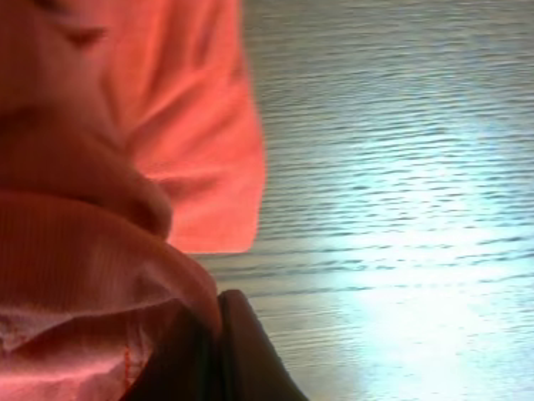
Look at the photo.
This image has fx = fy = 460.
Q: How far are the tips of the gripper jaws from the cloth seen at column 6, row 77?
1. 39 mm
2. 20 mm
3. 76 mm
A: 3
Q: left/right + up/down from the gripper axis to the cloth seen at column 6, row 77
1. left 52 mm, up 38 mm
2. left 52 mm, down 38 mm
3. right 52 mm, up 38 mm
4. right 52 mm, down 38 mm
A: 1
